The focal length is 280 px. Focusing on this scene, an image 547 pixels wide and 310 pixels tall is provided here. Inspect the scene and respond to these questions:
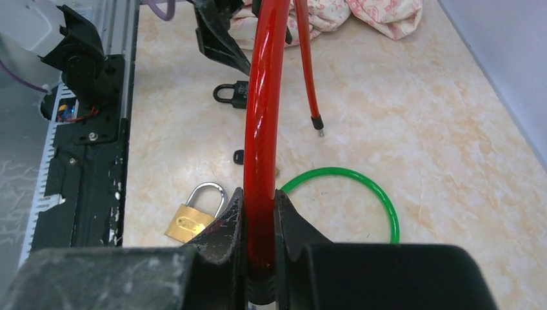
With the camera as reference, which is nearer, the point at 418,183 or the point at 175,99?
the point at 418,183

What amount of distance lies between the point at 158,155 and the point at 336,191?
0.30m

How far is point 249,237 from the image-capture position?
8.4cm

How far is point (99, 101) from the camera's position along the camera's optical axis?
1.576ft

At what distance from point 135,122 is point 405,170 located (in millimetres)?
477

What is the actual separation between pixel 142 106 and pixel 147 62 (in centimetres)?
10.8

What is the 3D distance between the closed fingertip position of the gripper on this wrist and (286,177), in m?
0.31

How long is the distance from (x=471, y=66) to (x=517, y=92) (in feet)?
0.32

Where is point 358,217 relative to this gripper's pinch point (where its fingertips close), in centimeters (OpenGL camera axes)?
(13.5, -7.3, -28.3)

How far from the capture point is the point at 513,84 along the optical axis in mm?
541

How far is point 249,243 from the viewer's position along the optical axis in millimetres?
79

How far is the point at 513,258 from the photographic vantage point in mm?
412

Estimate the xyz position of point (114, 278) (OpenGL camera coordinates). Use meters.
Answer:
(-0.018, -0.014, -0.031)

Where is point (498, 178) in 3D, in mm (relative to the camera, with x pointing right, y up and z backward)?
(382, -37, -468)

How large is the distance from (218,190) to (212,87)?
8.21 inches

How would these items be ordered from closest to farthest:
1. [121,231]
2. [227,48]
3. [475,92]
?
[227,48] < [121,231] < [475,92]

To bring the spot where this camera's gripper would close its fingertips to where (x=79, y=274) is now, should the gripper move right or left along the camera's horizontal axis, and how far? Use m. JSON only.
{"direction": "left", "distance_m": 0.018}

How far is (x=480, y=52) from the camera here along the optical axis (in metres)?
0.60

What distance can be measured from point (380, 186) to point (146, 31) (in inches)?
22.38

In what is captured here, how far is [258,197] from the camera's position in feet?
0.35

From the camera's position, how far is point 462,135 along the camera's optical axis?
503 millimetres

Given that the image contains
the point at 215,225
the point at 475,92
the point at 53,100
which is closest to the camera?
the point at 215,225

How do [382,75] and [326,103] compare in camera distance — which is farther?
[382,75]

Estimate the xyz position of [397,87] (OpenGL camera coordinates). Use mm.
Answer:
(244, 137, -548)

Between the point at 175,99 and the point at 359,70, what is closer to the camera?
the point at 175,99

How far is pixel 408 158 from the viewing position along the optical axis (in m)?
0.48

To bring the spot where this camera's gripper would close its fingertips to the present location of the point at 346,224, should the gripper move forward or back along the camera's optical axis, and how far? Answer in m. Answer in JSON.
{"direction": "forward", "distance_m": 0.278}
